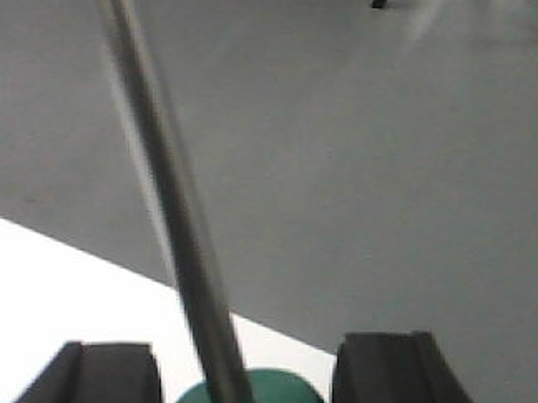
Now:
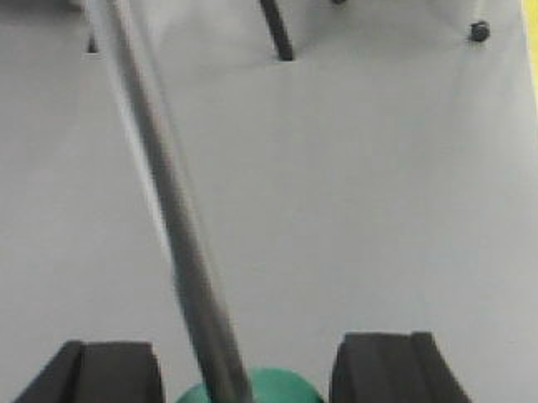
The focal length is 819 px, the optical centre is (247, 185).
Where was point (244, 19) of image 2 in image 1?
[529, 0]
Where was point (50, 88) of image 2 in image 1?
[333, 33]
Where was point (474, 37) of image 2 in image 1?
out of view
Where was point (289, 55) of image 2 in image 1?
out of view
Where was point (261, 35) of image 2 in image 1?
out of view
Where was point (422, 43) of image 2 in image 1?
out of view
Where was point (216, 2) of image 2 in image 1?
out of view
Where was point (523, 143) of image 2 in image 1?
out of view
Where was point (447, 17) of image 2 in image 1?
out of view
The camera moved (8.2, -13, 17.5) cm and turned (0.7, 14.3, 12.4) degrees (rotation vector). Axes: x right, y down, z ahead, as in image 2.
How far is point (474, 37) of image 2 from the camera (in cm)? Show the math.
Same point in image 1: out of view, so can't triangulate
Depth by eye ≈ 224.0 cm
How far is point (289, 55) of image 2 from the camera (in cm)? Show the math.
Same point in image 1: out of view, so can't triangulate
Depth by eye ≈ 219.8 cm
